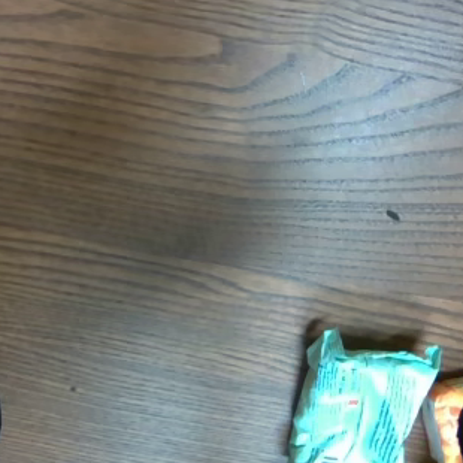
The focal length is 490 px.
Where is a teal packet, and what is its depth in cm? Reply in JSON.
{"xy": [366, 386], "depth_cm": 26.5}
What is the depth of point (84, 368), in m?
0.299
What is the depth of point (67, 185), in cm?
27.3
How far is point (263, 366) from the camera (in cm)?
29.7
